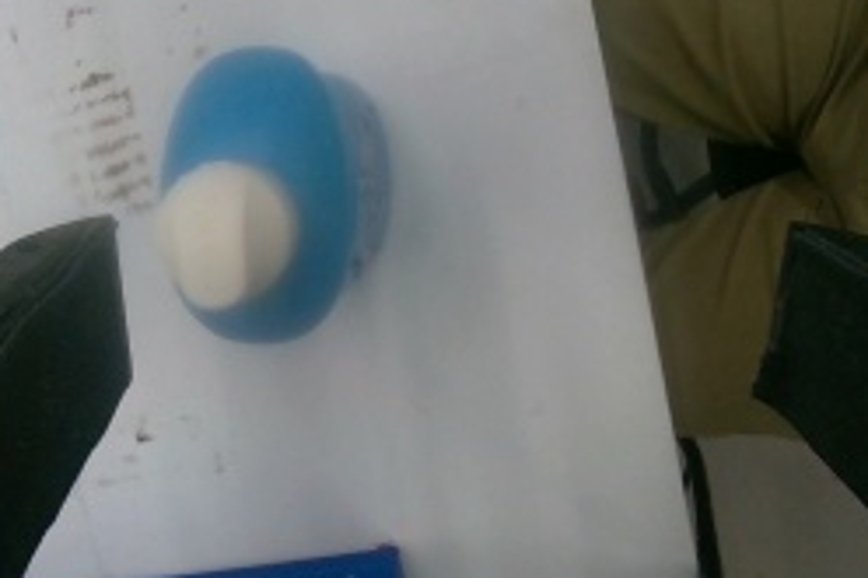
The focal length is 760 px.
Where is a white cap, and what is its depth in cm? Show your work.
Position in the image: (225, 218)
Endpoints: (196, 168), (258, 294)
Apparent size = √((258 − 196)² + (294 − 168)²) = 140 px
Actual size ≈ 3.3 cm
Distance = focal length × actual size / apparent size = 760 × 3.3 / 140 = 17.9 cm
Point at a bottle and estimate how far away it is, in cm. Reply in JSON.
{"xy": [271, 215], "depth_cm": 17.7}
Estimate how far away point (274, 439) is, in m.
0.380
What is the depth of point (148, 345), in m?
0.382
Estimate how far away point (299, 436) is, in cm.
37.8
